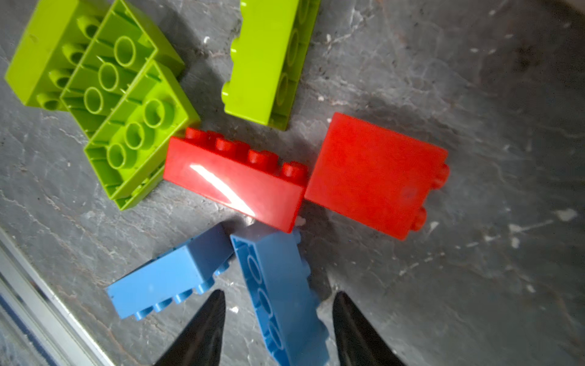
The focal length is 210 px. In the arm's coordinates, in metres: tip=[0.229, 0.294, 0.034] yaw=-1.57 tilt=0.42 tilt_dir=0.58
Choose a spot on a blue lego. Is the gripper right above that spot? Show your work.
Blue lego: at (275, 268)
Spot straight below the gripper: (285, 300)
Error right in the picture ≈ -0.002 m
Error up in the picture ≈ 0.018 m
Picture right, in the arm's axes = (cos(yaw), sin(yaw)) = (cos(-1.57), sin(-1.57)) = (0.001, -1.000)
Picture up, in the arm's axes = (-sin(yaw), cos(yaw)) = (1.000, 0.001)
Move = error right × picture right + error up × picture up = -0.002 × (0.001, -1.000) + 0.018 × (1.000, 0.001) = (0.018, 0.002) m
Goal = tip + move = (0.229, 0.294) + (0.018, 0.002) = (0.247, 0.296) m
Length of the move = √(0.018² + 0.002²) = 0.018 m
Lined up (within 0.02 m)? 0.018 < 0.02, so yes
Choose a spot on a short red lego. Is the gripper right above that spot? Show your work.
Short red lego: at (378, 170)
Spot straight below the gripper: (285, 300)
Error right in the picture ≈ 0.035 m
Error up in the picture ≈ 0.057 m
Picture right, in the arm's axes = (cos(yaw), sin(yaw)) = (cos(-1.57), sin(-1.57)) = (0.001, -1.000)
Picture up, in the arm's axes = (-sin(yaw), cos(yaw)) = (1.000, 0.001)
Move = error right × picture right + error up × picture up = 0.035 × (0.001, -1.000) + 0.057 × (1.000, 0.001) = (0.057, -0.035) m
Goal = tip + move = (0.229, 0.294) + (0.057, -0.035) = (0.286, 0.259) m
Length of the move = √(0.057² + (-0.035)²) = 0.067 m
Lined up (within 0.02 m)? 0.067 ≥ 0.02, so no
